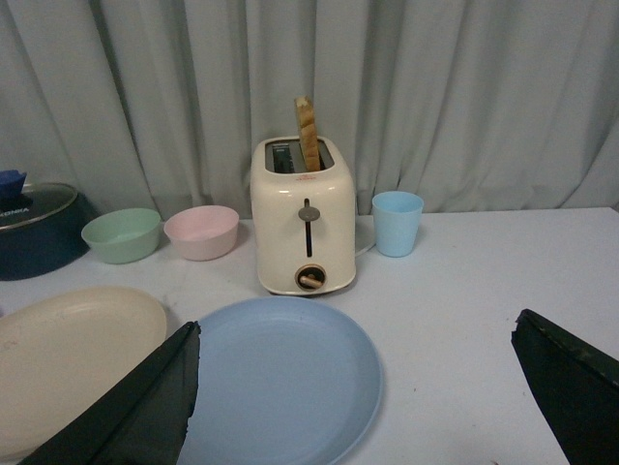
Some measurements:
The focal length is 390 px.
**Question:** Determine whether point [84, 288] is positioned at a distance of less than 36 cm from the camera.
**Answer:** No.

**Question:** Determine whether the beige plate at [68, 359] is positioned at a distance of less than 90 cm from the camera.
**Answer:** Yes.

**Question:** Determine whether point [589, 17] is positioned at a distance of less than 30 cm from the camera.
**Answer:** No.

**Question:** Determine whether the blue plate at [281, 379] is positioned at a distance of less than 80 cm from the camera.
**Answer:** Yes.

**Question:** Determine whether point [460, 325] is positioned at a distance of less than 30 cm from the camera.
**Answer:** No.

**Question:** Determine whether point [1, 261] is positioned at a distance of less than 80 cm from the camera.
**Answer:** Yes.

